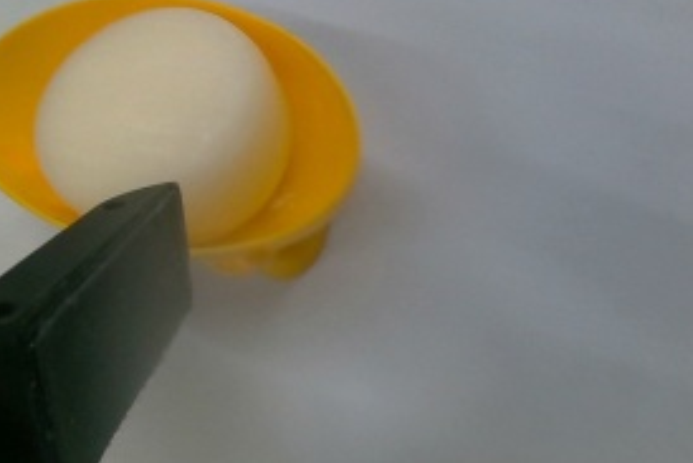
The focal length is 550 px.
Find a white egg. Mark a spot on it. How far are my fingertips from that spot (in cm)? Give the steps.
Where the fingertips would meet: at (447, 196), depth ≈ 11.2 cm
White egg: at (160, 112), depth ≈ 14.2 cm
Forward = object depth − fingertip depth = 14.2 − 11.2 = 3.0 cm
Right of the fingertips ≈ -7.2 cm
Down from the fingertips ≈ -2.0 cm
Total distance = √(forward² + right² + down²) = √(3.0² + (-7.2)² + (-2.0)²) = 8.1 cm
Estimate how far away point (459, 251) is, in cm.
18.1
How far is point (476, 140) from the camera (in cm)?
19.6
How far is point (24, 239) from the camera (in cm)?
20.4
